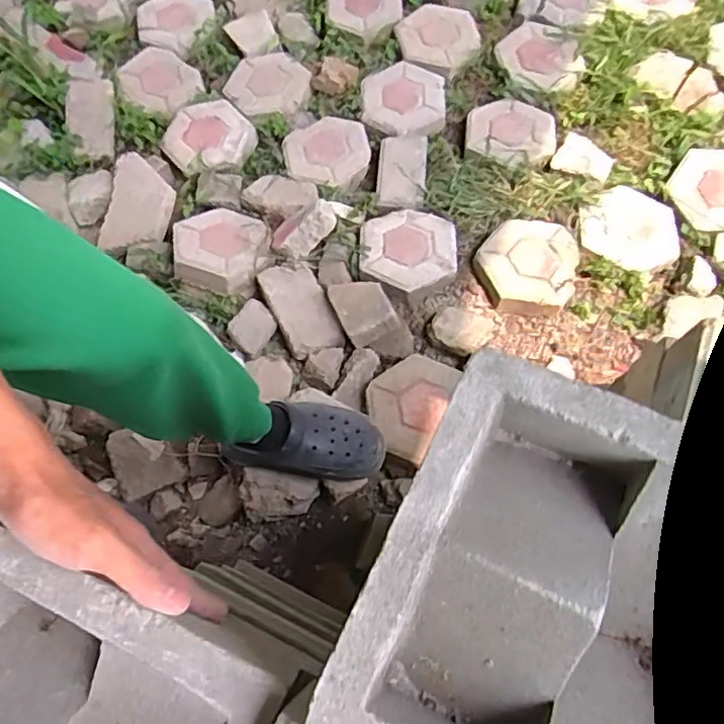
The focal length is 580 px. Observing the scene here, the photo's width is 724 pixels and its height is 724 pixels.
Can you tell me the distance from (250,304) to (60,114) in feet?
2.283

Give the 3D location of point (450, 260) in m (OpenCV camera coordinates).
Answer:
(0.173, -0.199, 1.134)

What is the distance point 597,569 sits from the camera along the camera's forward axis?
0.271 m

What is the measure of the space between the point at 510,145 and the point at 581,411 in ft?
3.719

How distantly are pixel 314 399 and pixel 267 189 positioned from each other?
1.727ft

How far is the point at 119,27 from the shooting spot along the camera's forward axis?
4.795 ft

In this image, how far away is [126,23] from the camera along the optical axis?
1468mm

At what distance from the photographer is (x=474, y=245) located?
117.5cm

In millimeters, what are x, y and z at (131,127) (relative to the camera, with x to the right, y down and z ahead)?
(-529, -539, 1333)

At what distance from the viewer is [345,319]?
106.6 cm

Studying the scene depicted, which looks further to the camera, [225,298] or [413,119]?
[413,119]

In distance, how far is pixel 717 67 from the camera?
1.327 metres

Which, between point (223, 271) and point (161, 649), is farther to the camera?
point (223, 271)

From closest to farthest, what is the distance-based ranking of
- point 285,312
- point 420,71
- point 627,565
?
1. point 627,565
2. point 285,312
3. point 420,71

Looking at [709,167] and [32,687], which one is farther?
[709,167]

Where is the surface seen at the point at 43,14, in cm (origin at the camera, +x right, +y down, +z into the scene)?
(-81.2, -88.7, 148.0)

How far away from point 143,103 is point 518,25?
924mm

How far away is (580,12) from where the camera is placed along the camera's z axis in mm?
1435

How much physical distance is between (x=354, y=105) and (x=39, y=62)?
72.2 cm

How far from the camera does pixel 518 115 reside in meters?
1.306

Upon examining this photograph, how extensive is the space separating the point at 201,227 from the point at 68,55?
0.640 m

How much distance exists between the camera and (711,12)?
1404 mm

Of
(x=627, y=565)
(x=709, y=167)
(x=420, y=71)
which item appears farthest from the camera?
(x=420, y=71)
